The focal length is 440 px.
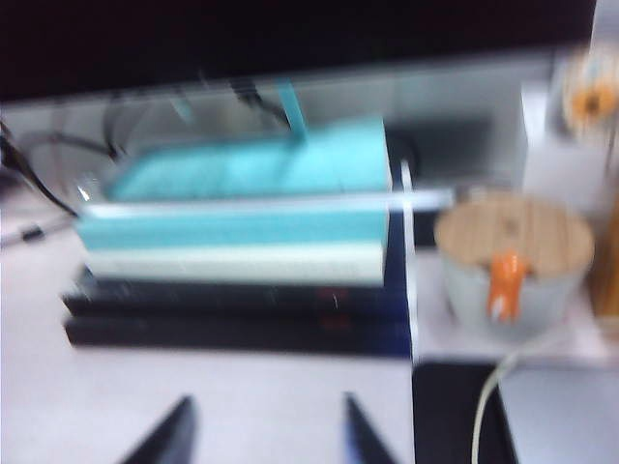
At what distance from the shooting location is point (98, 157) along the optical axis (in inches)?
22.90

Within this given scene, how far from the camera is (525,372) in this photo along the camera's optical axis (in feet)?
0.918

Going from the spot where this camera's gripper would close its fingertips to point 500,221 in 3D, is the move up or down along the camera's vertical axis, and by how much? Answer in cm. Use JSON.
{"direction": "up", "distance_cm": 4.3}

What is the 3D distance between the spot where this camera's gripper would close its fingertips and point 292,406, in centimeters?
23.0

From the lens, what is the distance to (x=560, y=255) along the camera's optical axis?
0.284 metres

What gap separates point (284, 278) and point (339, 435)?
4.67 inches

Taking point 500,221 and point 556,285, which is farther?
point 500,221

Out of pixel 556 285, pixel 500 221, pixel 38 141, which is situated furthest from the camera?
pixel 38 141

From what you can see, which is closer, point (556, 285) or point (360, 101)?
point (556, 285)

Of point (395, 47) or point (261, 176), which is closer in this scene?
point (395, 47)

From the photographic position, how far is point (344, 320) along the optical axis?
329mm

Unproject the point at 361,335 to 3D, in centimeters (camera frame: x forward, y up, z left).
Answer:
(32.4, -7.8, -3.4)

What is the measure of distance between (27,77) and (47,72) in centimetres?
2.1

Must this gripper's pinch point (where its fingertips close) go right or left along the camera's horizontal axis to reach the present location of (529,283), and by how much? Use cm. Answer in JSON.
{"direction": "right", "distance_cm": 14.2}

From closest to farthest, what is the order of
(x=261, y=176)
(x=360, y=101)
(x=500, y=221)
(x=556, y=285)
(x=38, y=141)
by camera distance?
(x=556, y=285)
(x=500, y=221)
(x=261, y=176)
(x=360, y=101)
(x=38, y=141)

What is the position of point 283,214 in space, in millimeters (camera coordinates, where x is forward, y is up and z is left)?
(334, 13, 24)

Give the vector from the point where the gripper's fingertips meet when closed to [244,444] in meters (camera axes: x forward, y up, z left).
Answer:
(0.195, -0.103, 0.038)

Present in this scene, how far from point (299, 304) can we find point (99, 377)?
172 millimetres

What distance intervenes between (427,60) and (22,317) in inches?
16.90

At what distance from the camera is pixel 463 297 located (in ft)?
1.032

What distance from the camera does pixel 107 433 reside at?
309mm

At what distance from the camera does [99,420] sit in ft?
1.045

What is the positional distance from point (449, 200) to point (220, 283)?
18.9 centimetres

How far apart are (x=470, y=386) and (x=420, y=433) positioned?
0.050 metres

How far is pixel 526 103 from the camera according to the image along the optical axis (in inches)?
14.71

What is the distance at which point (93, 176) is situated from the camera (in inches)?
23.72

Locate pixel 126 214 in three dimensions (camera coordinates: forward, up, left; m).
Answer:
(0.359, 0.013, 0.154)
